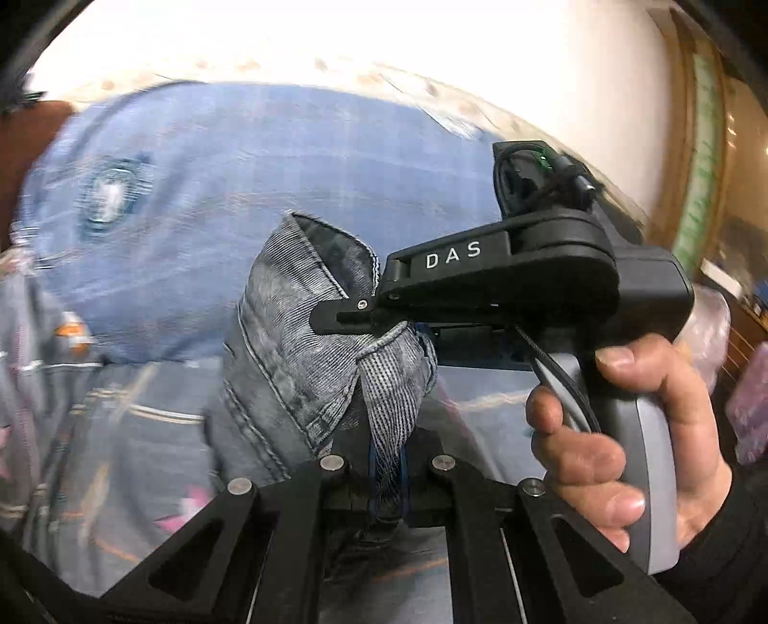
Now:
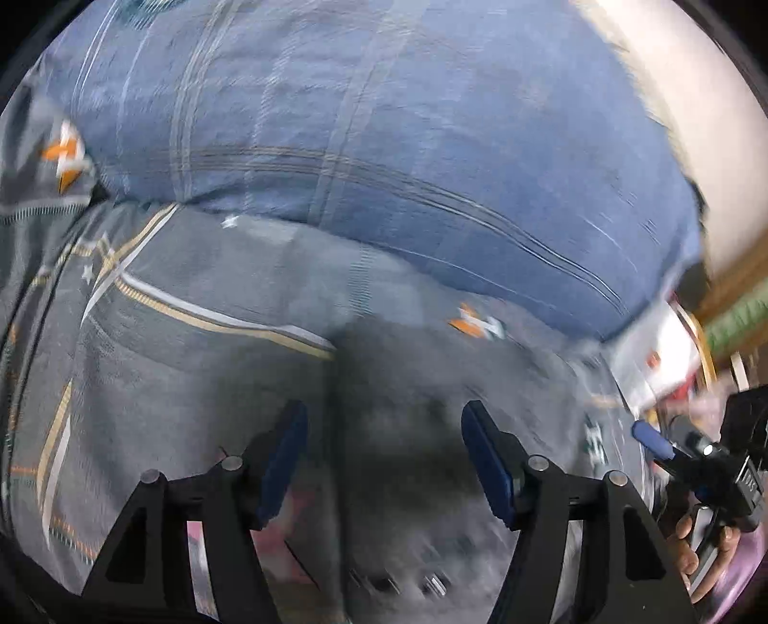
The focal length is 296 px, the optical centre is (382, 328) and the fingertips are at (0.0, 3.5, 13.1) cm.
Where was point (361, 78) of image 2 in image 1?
[231, 249]
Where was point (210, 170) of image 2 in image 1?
[169, 334]
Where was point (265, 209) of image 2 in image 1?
[205, 351]
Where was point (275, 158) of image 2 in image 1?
[203, 317]
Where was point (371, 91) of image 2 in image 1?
[239, 255]
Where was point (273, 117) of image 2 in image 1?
[194, 291]
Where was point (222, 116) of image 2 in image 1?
[167, 297]
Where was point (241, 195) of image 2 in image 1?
[191, 346]
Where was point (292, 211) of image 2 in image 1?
[219, 349]
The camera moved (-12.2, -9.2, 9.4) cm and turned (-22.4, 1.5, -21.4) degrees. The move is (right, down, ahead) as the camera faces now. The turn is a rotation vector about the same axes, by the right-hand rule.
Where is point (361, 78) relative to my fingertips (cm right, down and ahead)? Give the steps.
Match in image 1: (231, 249)
Lens distortion: too large to triangulate
Depth ≈ 18.1 cm
Right of the camera ≈ -1.7 cm
Down from the camera ≈ -21.1 cm
Offset = (right, down, depth) − fingertips = (-1.7, -21.1, 18.1) − (0.0, 3.5, 13.1) = (-1.7, -24.6, 5.0) cm
Between the fingers? no
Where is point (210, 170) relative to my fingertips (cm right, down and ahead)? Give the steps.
Match in image 1: (169, 334)
Lens distortion: too large to triangulate
Depth ≈ 20.5 cm
Right of the camera ≈ -15.4 cm
Down from the camera ≈ -14.3 cm
Offset = (right, down, depth) − fingertips = (-15.4, -14.3, 20.5) − (0.0, 3.5, 13.1) = (-15.4, -17.8, 7.4) cm
Between the fingers? no
